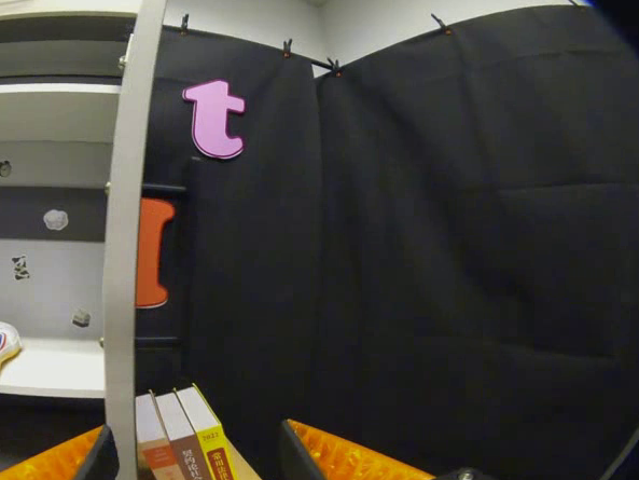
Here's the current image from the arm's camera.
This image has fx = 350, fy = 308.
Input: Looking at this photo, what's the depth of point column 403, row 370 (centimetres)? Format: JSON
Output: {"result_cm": 76.8}
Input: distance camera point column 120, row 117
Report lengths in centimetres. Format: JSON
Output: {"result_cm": 12.9}
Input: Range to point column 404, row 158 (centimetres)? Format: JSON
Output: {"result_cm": 86.4}
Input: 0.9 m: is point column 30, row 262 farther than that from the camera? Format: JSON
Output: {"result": false}
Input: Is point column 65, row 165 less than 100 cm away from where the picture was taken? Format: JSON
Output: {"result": true}
